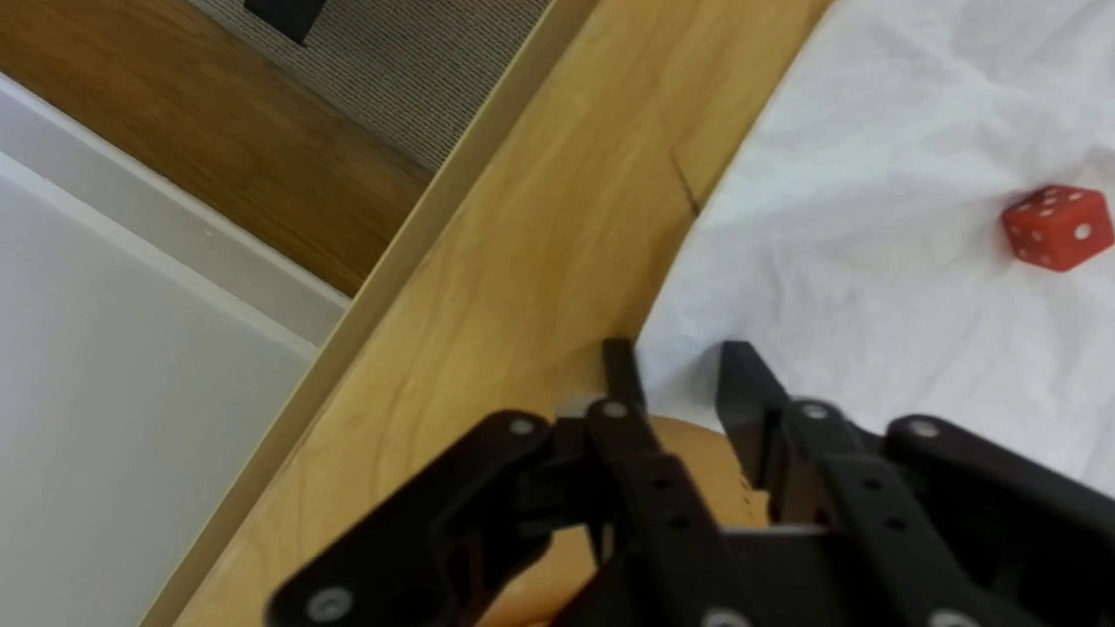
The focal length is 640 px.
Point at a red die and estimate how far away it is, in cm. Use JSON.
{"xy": [1059, 227], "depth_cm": 15.1}
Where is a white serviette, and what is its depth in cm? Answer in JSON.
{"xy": [872, 295], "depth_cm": 16.8}
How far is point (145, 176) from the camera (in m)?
0.880
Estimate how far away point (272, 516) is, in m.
0.179
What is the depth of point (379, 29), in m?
0.843
